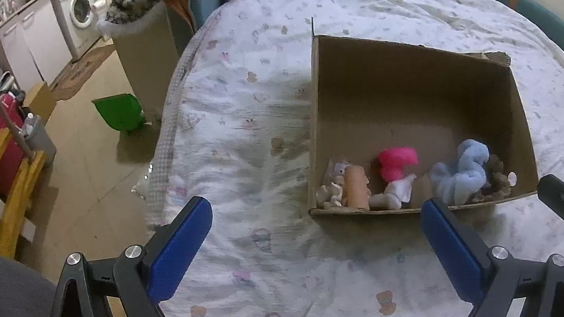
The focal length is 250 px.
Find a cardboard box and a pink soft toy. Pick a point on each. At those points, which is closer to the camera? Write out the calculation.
Cardboard box: at (379, 96), depth ≈ 35.4 cm
Pink soft toy: at (392, 159), depth ≈ 28.1 cm
Depths: 28.1 < 35.4
Closer: pink soft toy
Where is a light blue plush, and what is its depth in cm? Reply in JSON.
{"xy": [462, 179], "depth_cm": 23.9}
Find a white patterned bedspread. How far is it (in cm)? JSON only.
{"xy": [282, 289], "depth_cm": 20.9}
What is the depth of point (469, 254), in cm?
6.4
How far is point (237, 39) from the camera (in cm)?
45.3
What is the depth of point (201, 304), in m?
0.183
